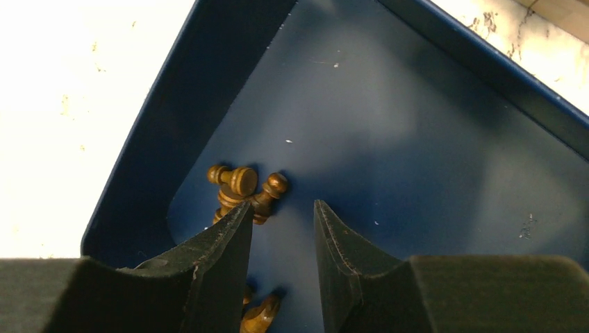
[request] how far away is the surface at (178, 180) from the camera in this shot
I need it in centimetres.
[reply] around 18.4 centimetres
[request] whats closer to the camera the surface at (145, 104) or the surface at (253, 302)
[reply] the surface at (145, 104)
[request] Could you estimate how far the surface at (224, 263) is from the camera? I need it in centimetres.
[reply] around 9.0 centimetres
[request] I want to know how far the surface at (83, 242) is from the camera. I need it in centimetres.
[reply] around 14.7 centimetres
